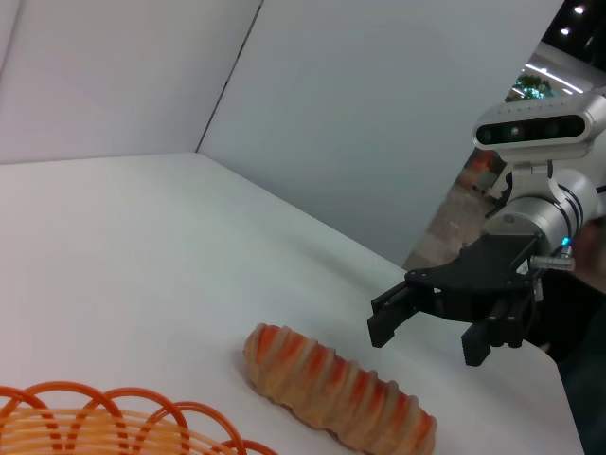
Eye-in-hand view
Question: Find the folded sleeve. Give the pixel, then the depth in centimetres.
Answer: I can't answer that: there isn't a folded sleeve in the photo.

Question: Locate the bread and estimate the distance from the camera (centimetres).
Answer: (340, 389), 35.8 cm

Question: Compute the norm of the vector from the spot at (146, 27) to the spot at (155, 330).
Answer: Close to 34.6 cm.

